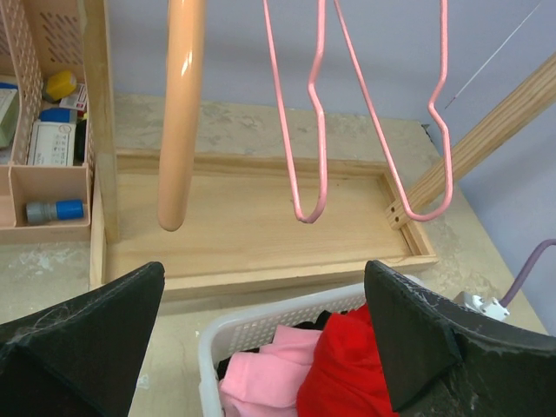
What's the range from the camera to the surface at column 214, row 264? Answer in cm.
52.2 cm.

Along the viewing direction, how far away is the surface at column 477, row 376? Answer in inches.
Depth: 2.6 in.

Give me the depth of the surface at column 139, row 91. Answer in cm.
66.5 cm, roughly.

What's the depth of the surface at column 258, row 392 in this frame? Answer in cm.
It's 34.9 cm away.

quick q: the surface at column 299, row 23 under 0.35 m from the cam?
No.

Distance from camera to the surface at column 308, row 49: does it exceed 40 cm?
Yes.

